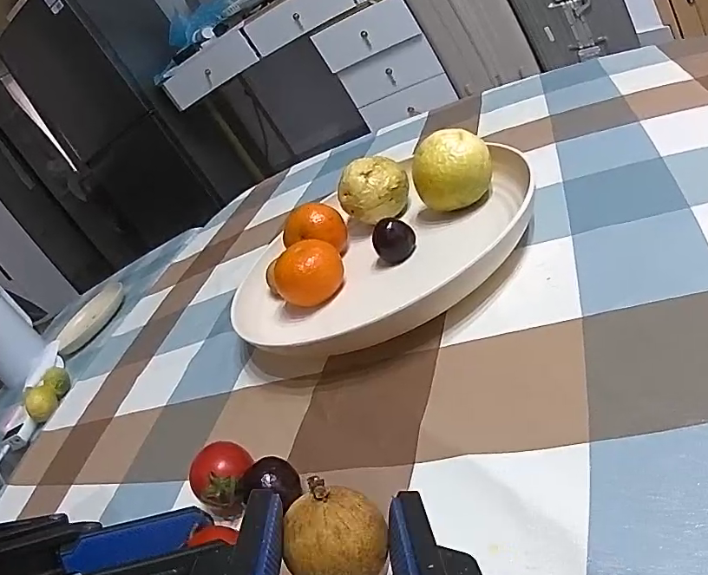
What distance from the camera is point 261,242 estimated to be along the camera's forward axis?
0.497 metres

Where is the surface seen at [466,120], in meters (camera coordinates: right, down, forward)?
(0.108, -0.164, 0.492)

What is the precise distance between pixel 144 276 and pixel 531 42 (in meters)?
1.356

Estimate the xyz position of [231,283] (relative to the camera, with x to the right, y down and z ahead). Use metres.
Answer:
(-0.104, -0.005, 0.448)

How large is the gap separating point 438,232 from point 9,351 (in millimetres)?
1082

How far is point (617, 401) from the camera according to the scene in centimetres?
16.4

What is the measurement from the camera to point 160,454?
0.288m

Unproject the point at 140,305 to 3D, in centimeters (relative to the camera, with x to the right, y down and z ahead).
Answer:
(-23.5, 1.5, 55.8)

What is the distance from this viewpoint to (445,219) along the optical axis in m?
0.329

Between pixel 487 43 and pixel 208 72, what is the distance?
0.993 m

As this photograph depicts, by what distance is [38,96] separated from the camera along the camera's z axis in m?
2.040

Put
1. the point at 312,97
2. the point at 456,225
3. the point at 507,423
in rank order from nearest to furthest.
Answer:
the point at 507,423 → the point at 456,225 → the point at 312,97

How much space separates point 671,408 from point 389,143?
44.5 centimetres

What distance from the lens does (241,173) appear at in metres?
2.319

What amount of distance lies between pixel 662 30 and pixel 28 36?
8.620ft

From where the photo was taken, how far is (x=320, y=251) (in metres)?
0.311

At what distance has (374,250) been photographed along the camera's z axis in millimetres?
344

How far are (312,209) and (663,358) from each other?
0.790ft

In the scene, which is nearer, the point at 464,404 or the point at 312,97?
the point at 464,404

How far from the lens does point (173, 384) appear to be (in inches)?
13.90

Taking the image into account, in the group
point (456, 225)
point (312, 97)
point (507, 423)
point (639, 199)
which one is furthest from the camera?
point (312, 97)

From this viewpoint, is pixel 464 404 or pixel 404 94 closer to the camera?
pixel 464 404

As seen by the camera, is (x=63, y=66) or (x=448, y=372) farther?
(x=63, y=66)
